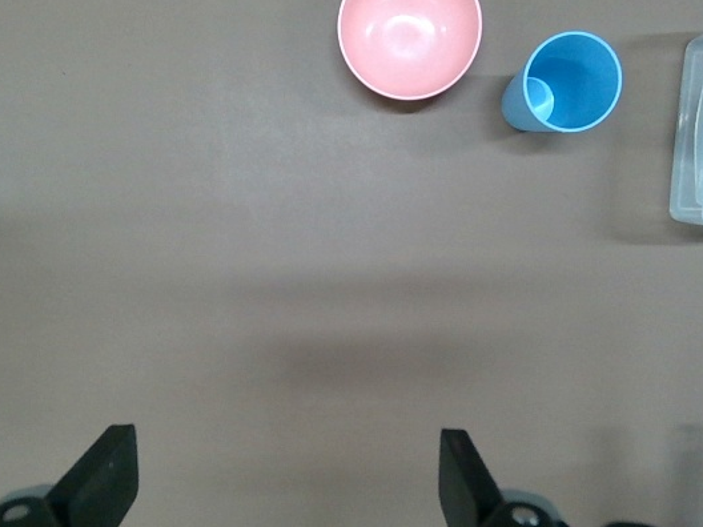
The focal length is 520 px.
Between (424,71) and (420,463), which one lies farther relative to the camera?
(420,463)

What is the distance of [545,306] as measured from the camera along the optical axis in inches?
22.60

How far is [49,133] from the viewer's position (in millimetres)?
536

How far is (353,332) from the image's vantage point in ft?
1.88

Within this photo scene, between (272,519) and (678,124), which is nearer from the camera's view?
(678,124)

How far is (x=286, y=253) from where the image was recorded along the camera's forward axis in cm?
55.9

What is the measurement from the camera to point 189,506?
23.43 inches

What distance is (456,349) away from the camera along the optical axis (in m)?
0.58

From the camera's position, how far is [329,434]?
0.59 m

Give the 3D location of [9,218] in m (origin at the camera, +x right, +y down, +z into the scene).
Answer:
(-0.377, -0.049, 0.546)

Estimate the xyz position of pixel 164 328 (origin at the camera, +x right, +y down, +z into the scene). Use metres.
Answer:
(-0.209, 0.072, 0.566)

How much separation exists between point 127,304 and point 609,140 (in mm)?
551

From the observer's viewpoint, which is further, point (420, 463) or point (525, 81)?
point (420, 463)

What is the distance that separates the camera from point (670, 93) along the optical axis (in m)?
0.55

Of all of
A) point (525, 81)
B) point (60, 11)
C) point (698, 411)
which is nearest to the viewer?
point (525, 81)

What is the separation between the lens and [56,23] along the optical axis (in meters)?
0.52

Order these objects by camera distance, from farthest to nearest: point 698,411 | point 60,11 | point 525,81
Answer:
point 698,411, point 60,11, point 525,81

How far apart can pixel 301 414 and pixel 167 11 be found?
460 mm

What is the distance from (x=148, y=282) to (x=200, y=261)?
63 millimetres

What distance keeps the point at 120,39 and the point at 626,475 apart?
0.74m

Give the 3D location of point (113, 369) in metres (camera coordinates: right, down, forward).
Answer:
(-0.269, 0.120, 0.571)

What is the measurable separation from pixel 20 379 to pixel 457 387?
0.50 metres

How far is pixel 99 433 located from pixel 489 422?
1.461 ft
